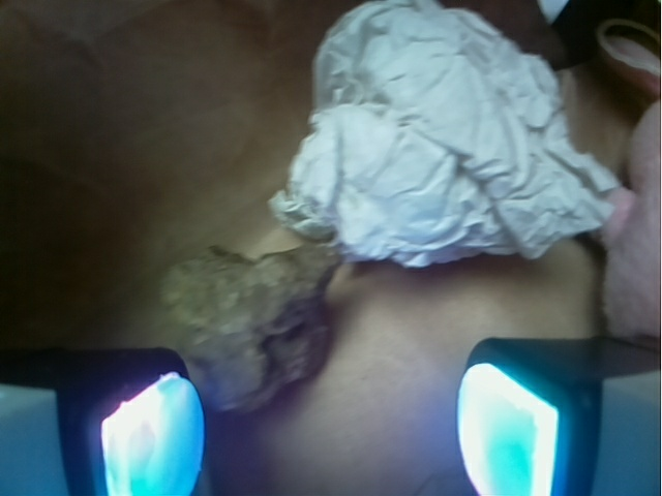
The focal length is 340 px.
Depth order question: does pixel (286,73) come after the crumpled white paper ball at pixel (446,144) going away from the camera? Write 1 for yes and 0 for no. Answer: 1
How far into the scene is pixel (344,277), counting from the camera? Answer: 3.4 inches.
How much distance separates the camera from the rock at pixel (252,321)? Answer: 2.3 inches.
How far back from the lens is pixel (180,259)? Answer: 3.7 inches.
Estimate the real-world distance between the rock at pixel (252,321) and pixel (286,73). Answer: 2.4 inches.
